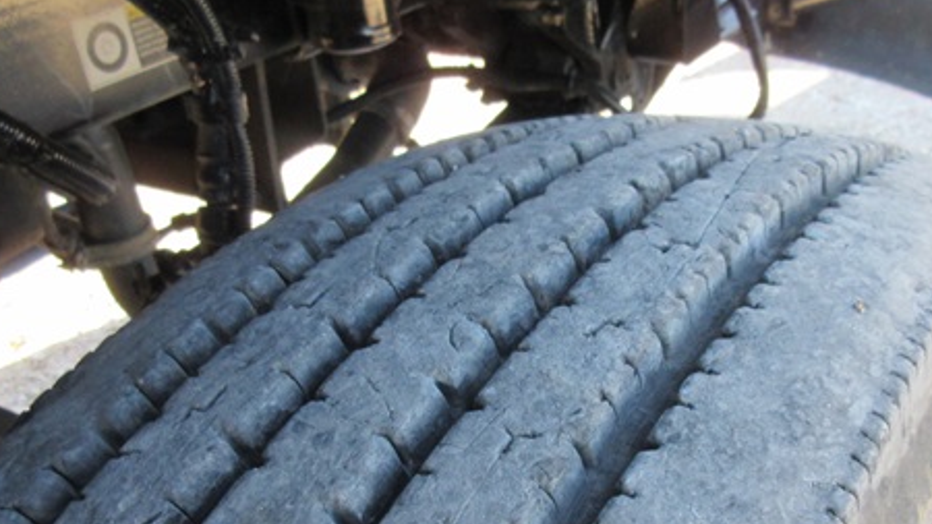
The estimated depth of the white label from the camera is 106.4 cm.
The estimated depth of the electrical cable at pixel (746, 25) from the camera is 135.1 cm.
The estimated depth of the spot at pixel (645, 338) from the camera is 88.6 cm.
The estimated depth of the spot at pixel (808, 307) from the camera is 91.1 cm.
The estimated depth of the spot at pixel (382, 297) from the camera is 93.0 cm.
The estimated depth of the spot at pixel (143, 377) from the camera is 91.0 cm.
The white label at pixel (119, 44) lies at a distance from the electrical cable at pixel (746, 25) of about 53.9 cm.
